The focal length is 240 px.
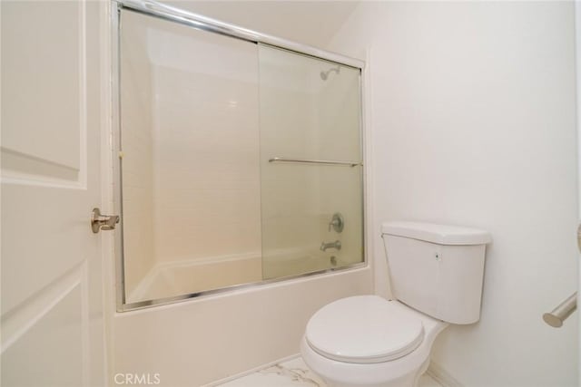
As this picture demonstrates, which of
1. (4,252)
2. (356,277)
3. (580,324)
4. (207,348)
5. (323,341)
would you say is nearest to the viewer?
(4,252)

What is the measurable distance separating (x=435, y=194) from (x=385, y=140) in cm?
43

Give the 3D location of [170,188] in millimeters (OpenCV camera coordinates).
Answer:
(-892, -34, 1748)

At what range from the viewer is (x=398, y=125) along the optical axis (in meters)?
1.25

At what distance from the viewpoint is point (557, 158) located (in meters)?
0.70

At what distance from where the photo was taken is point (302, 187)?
1439mm

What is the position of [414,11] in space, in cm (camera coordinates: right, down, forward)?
(60, -88, 113)

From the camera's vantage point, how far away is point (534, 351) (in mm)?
763

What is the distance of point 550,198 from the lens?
718mm

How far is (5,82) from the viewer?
295 millimetres

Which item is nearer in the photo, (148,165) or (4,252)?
(4,252)

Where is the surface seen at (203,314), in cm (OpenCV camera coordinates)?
(-38, 53, 103)

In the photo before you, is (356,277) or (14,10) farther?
(356,277)

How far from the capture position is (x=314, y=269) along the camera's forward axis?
133cm

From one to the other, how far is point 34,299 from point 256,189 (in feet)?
5.52

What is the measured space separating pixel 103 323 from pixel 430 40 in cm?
174

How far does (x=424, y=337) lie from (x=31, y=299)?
39.3 inches

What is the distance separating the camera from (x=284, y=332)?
118 centimetres

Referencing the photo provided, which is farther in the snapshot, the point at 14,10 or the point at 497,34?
the point at 497,34

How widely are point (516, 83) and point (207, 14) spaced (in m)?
1.76

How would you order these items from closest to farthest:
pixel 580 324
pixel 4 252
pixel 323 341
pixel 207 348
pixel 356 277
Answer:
pixel 4 252
pixel 580 324
pixel 323 341
pixel 207 348
pixel 356 277

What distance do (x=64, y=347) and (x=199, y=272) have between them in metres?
1.34

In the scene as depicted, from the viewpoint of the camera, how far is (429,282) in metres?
0.90
